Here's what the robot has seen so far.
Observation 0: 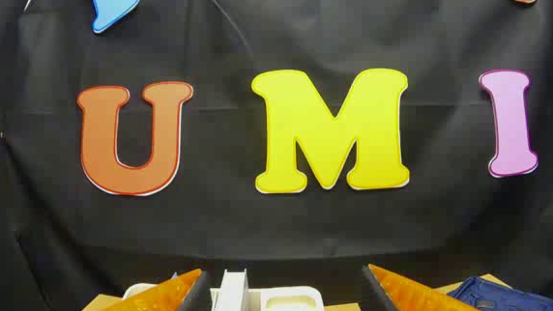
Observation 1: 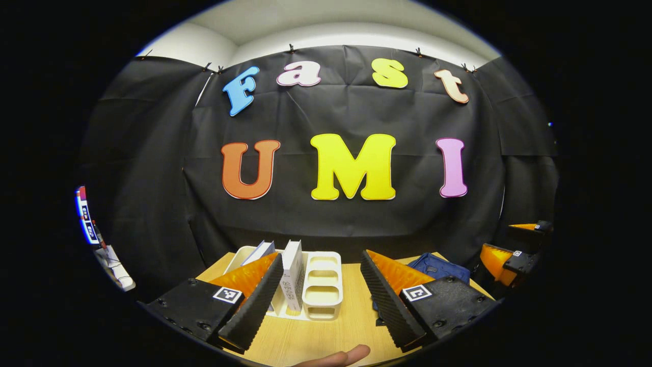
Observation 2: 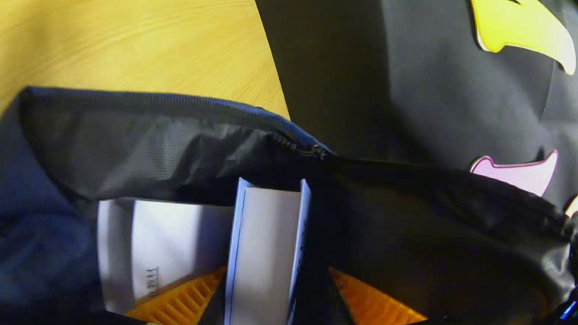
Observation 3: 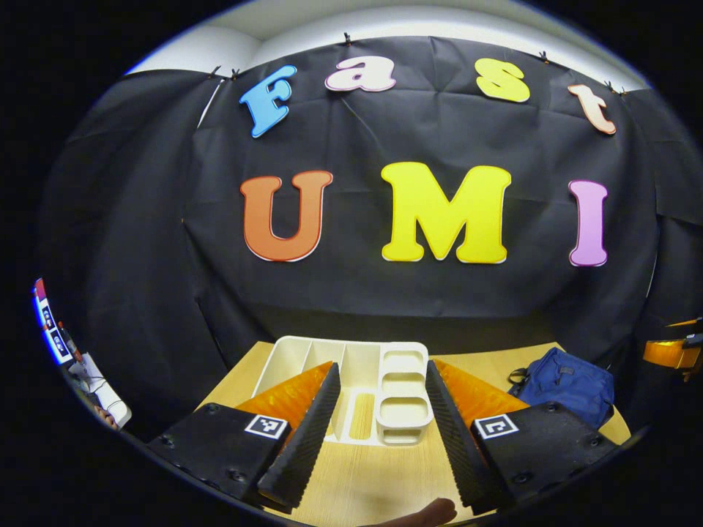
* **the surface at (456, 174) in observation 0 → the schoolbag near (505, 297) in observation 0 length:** 34.8 centimeters
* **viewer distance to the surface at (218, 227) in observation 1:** 64.5 centimeters
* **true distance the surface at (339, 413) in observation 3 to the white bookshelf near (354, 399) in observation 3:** 6.1 centimeters
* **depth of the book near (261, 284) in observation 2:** 9.8 centimeters
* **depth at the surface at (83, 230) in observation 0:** 61.7 centimeters
